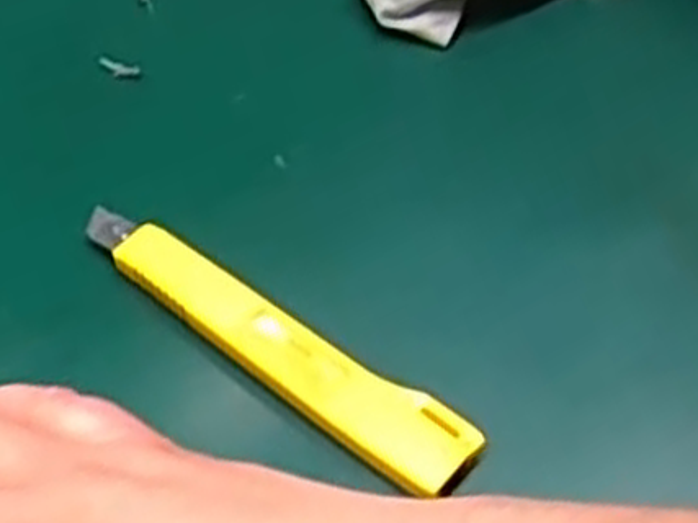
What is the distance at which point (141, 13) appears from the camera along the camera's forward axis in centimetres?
41.6

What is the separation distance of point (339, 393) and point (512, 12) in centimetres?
16.2

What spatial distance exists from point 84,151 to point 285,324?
0.324ft

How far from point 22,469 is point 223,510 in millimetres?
45

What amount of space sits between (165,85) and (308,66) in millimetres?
45

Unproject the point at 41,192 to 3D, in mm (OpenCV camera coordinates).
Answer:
(-91, -21, 378)

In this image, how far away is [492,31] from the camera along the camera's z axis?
1.345 feet

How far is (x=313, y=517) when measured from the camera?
25.6cm

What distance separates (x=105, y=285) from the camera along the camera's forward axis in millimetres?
355

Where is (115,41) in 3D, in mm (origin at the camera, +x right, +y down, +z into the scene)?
(-75, -71, 410)

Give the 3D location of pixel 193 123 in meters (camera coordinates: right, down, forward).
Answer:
(-0.047, -0.042, 0.386)

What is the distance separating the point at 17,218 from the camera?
1.226 ft

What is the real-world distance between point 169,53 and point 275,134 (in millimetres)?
49

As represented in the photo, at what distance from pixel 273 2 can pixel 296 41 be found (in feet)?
0.06

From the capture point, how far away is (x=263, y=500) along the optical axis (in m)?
0.26

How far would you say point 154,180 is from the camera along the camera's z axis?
377 mm

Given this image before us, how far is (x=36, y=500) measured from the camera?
0.26 metres

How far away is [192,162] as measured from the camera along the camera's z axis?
0.38 meters
